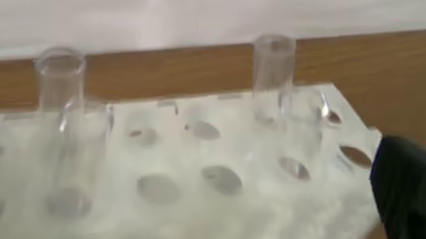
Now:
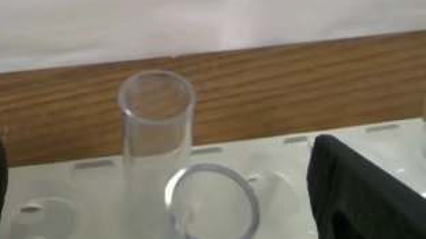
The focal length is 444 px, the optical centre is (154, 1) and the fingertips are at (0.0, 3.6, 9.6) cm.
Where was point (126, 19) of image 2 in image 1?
[56, 20]
